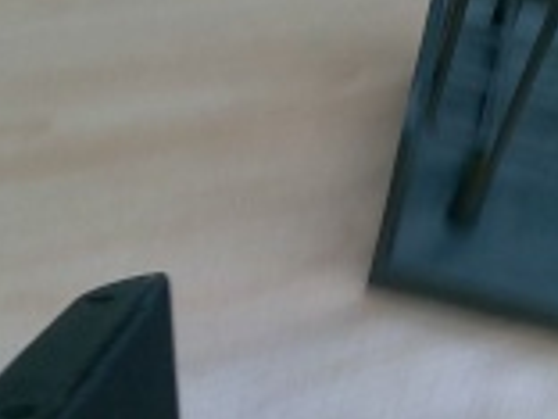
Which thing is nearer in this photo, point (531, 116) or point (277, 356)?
point (277, 356)

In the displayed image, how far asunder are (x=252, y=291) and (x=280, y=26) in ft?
0.36

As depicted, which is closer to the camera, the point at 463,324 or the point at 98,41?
the point at 463,324

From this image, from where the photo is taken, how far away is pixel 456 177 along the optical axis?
0.22m

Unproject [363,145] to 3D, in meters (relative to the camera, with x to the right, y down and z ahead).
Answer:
(0.027, -0.020, 0.244)

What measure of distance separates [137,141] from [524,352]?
12.7cm

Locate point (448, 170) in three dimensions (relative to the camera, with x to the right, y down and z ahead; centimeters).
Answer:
(4.9, -1.1, 22.1)

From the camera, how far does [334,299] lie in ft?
0.68

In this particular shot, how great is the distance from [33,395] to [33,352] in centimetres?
1.1

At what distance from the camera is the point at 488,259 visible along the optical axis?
0.20m

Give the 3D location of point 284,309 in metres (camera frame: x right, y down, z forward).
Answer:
(0.002, 0.026, 0.204)

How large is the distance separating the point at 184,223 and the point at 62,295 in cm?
3.8

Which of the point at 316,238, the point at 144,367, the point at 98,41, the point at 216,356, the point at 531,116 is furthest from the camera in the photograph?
the point at 98,41

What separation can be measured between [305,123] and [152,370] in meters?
0.16

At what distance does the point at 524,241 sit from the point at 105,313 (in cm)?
14.6

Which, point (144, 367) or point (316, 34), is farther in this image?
point (316, 34)

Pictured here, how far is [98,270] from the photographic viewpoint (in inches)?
8.16

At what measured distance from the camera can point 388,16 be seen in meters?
0.28

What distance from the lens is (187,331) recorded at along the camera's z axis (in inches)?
7.80

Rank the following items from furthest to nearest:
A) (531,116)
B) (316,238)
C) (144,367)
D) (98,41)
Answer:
(98,41), (531,116), (316,238), (144,367)

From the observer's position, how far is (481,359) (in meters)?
0.20

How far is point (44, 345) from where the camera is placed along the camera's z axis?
0.08 metres

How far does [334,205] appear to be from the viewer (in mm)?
228
